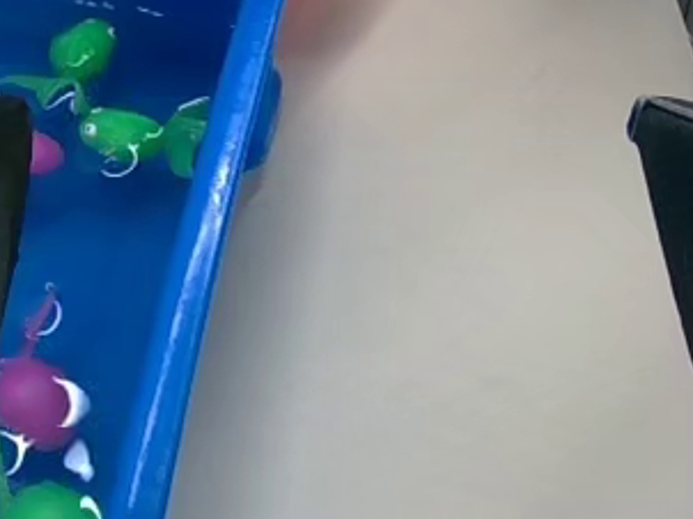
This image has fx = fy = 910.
**Question:** Which of these is closer to the viewer: the point at <242, 469> or the point at <483, 262>?
**Answer:** The point at <242, 469>.

**Question:** The point at <269, 118> is how far from the camera in inches?
**Answer:** About 10.9 inches.

**Question:** does the camera sit more than 8 inches from the point at <538, 239>
(yes/no)
**Answer:** Yes.

**Question:** Is distance camera to the point at <570, 391> smaller than 20 inches? (yes/no)
**Answer:** Yes.

**Question:** Kindly provide the distance between the point at <242, 469> and the point at <554, 357>. Report lengths in inches.
**Answer:** About 3.7 inches.

**Question:** The point at <352, 510> — depth in inches?
**Answer:** About 9.3 inches.

